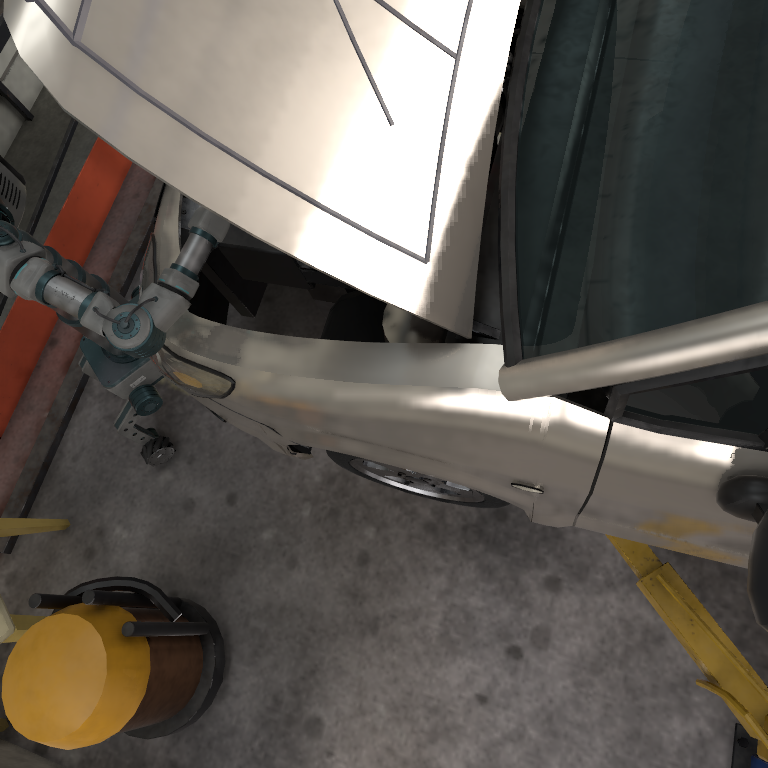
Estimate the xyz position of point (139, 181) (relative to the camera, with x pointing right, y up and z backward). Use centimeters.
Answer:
(-108.5, 89.9, -279.3)

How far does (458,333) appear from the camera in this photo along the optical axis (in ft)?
3.383

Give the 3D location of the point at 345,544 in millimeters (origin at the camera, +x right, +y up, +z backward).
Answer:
(-125, -520, -2038)

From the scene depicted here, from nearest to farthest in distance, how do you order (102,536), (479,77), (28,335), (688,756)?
(479,77), (688,756), (102,536), (28,335)

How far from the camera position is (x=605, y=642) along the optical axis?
1.791m

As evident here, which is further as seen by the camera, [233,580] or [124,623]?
[233,580]

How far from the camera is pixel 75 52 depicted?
2.517 feet

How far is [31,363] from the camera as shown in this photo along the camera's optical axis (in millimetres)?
2524

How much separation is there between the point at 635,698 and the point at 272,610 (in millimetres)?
1093

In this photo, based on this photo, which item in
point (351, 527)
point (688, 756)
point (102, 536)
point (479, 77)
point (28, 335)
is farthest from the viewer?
point (28, 335)

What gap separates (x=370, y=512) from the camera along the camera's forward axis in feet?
6.755

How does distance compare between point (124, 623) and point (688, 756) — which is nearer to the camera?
point (124, 623)

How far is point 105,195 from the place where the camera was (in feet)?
8.946

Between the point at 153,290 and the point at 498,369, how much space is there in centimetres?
67.9

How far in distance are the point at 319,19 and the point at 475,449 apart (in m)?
0.724

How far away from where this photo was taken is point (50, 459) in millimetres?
2360

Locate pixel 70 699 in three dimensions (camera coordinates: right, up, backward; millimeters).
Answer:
(-724, -729, -1454)

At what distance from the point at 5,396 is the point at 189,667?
4.408ft

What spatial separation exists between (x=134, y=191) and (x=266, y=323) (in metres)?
0.978

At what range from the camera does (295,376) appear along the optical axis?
1183 millimetres

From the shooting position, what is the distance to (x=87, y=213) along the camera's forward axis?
104.37 inches

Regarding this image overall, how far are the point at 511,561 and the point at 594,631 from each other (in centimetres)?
29.6

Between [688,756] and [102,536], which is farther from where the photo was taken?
[102,536]
